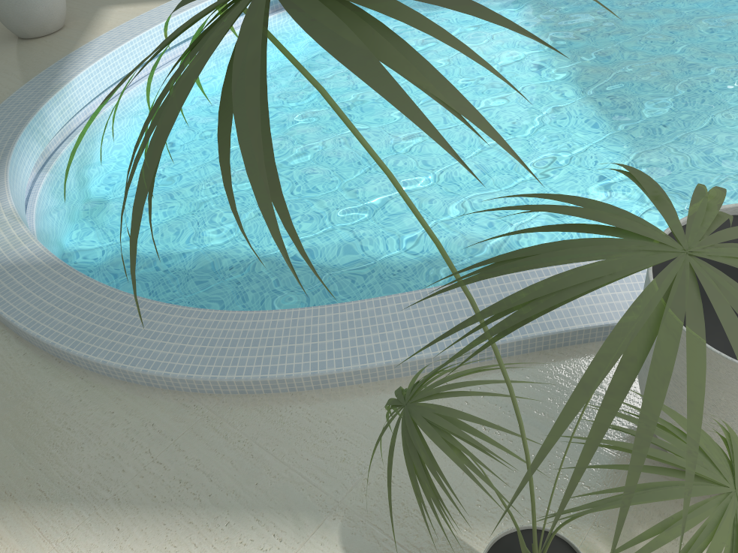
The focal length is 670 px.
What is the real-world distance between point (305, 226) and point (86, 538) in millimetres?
1937

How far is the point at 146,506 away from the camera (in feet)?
6.86

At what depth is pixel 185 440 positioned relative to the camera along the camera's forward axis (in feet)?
7.43

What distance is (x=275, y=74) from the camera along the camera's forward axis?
5.10 m

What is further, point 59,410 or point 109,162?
point 109,162

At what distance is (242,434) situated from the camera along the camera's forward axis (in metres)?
2.26

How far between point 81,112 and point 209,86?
0.94 metres

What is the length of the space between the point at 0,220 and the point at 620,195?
3151mm

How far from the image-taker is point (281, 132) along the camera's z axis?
4.38 meters

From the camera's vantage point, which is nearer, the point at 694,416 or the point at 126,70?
the point at 694,416

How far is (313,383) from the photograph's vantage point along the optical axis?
92.4 inches

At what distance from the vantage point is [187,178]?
408cm

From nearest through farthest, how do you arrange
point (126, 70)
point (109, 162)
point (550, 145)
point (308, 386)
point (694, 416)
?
point (694, 416), point (308, 386), point (550, 145), point (109, 162), point (126, 70)

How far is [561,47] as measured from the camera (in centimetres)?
487

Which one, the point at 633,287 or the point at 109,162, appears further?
the point at 109,162

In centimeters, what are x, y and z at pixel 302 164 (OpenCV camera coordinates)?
(-41, -68, 404)

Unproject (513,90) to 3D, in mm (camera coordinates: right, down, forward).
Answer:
(964, -1246, 4452)

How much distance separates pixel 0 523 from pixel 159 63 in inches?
169

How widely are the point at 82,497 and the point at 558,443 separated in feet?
5.03

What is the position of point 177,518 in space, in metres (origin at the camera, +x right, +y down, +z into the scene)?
(-0.59, 0.74, 2.05)

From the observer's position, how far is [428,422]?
1.30 meters

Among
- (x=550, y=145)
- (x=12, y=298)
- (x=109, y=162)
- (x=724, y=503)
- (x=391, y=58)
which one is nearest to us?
(x=391, y=58)

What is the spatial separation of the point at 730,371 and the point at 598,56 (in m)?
3.74
